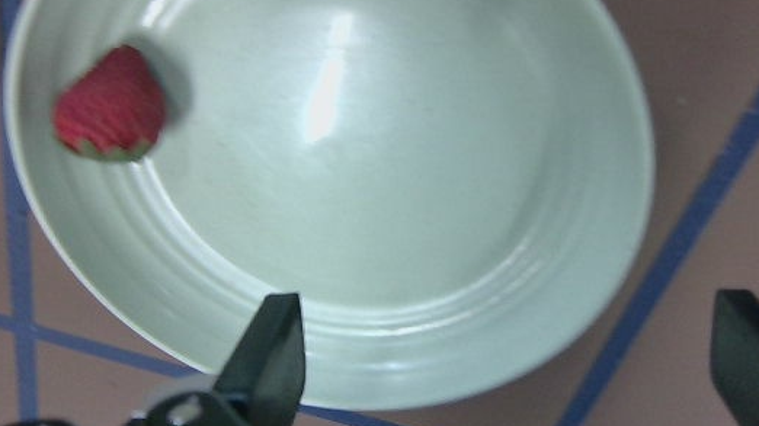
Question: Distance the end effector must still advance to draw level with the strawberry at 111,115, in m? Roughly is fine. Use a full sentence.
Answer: Depth-wise, along the approach, the strawberry at 111,115 lies in front of the fingers by 0.04 m.

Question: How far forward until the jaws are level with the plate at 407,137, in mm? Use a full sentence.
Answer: Along the gripper's pointing direction, the plate at 407,137 lies ahead of the fingertips by 63 mm.

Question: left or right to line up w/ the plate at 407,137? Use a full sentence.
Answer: The plate at 407,137 is positioned to the gripper's left.

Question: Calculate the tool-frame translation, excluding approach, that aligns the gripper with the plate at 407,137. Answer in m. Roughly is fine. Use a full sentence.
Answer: To line the gripper up with the plate at 407,137 in its own frame, it should move 0.03 m left and 0.03 m up.

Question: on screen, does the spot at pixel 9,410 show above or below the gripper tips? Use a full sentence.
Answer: In the 2D image, the spot at pixel 9,410 is below the gripper tips.

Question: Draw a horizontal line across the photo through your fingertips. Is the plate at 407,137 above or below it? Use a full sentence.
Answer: In the photo, the plate at 407,137 is above the fingertips.

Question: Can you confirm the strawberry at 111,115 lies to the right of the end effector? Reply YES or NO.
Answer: NO

